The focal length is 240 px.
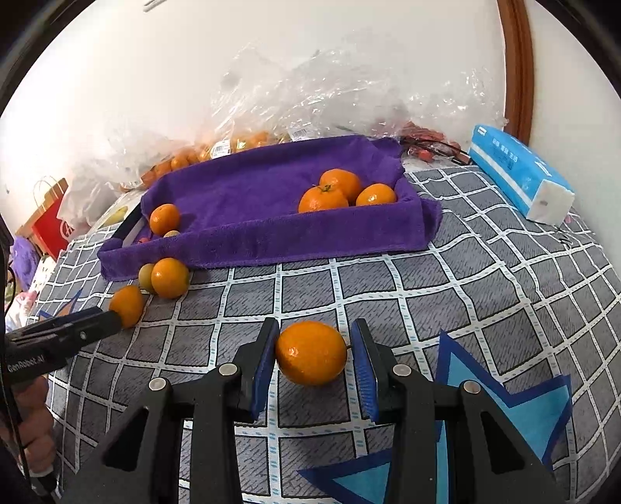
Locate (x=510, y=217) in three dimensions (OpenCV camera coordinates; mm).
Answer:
(200, -48, 180)

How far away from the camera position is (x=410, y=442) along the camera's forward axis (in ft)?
0.15

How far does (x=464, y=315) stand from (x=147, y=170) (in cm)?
54.7

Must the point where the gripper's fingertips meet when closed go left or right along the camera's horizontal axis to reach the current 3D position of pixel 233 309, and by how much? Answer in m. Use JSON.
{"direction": "left", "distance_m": 0.060}

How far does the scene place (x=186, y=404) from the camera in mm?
61

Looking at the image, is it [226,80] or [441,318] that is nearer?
[441,318]

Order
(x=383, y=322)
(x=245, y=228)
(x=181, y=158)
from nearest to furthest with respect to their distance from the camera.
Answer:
(x=383, y=322) → (x=245, y=228) → (x=181, y=158)

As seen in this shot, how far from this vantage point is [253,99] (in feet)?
1.19

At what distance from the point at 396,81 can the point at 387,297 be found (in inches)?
11.83

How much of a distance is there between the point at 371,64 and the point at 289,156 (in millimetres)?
185

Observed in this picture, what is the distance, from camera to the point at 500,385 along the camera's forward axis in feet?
0.30

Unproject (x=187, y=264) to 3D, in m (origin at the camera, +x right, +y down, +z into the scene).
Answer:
(-0.112, 0.000, 0.187)

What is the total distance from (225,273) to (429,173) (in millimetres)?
267

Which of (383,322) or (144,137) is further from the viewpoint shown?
(144,137)

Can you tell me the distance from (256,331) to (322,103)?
1.123ft

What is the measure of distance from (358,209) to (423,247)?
0.06m

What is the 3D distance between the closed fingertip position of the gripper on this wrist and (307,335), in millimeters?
28

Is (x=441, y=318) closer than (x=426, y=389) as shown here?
No

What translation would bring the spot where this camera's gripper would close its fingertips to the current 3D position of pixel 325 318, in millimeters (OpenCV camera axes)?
(5, -3, 18)

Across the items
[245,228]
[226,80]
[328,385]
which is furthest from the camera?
[226,80]

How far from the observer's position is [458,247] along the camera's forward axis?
6.63 inches

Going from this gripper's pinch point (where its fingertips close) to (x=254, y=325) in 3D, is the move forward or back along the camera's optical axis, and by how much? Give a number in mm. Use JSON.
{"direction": "forward", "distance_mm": 23}

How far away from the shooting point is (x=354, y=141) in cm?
30.5

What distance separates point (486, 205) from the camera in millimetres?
201

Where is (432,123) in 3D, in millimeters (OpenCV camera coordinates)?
(210, -254, 337)

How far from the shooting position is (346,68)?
10.01 inches

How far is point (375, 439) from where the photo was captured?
8.9 centimetres
